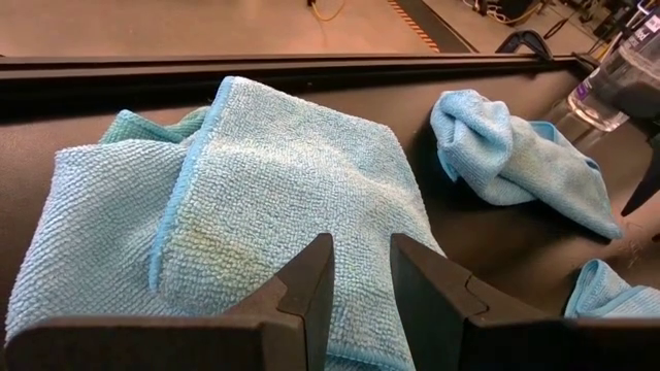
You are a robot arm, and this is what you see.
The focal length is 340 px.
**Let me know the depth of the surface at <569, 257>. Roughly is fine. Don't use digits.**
Twenty-seven centimetres

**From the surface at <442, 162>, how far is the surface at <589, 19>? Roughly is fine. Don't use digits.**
Six hundred twenty-five centimetres

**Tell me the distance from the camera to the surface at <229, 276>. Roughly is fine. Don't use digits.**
Eleven centimetres

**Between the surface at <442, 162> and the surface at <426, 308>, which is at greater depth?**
The surface at <442, 162>

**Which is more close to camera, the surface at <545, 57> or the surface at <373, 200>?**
The surface at <373, 200>

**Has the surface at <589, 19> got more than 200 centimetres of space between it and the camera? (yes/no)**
Yes

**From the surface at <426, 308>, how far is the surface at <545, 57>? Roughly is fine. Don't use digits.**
Sixty-two centimetres

